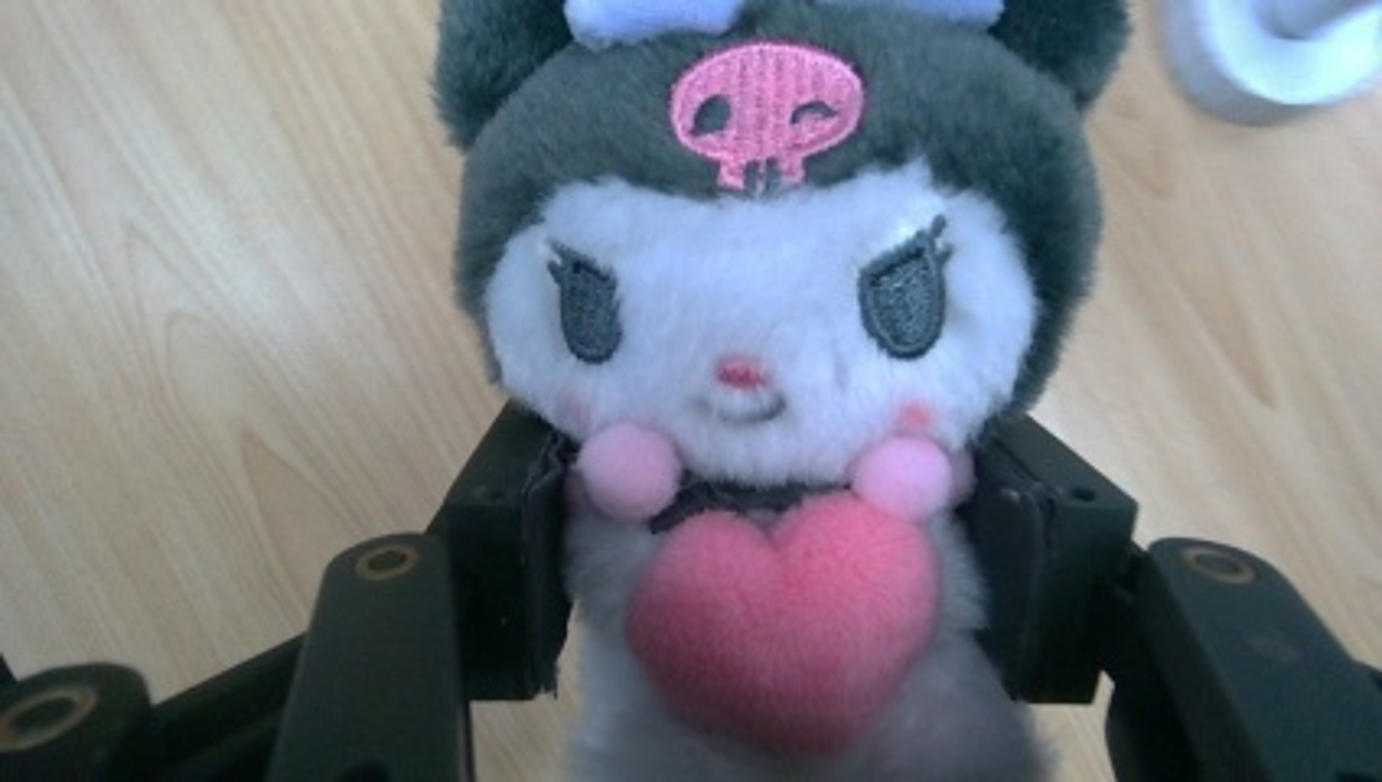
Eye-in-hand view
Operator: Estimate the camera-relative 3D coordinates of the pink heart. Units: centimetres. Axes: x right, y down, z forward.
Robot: (0.9, 2.1, 6.7)
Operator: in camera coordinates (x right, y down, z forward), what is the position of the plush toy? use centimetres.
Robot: (0.8, -1.3, 6.9)
